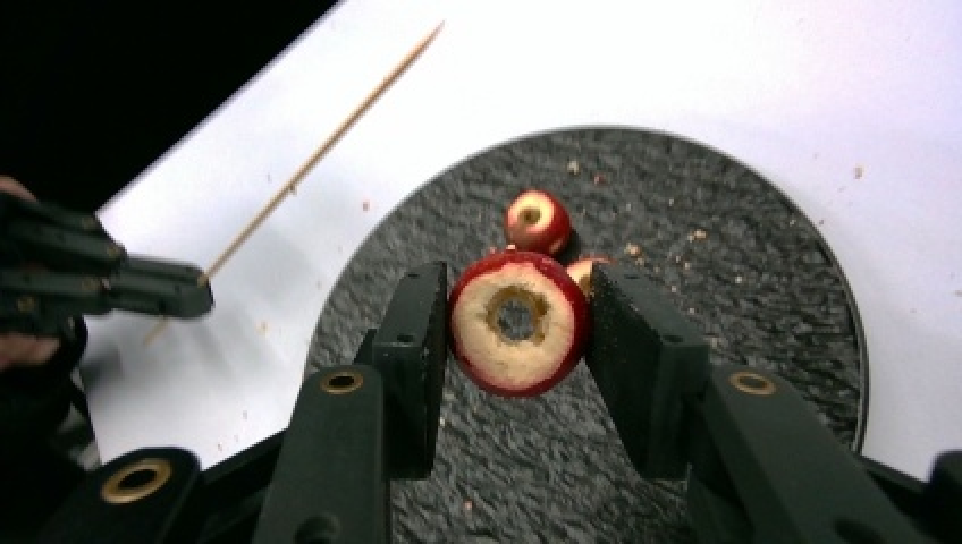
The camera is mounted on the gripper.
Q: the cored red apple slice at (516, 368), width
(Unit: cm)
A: 2.5
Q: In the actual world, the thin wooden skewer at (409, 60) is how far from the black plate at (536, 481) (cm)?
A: 31.9
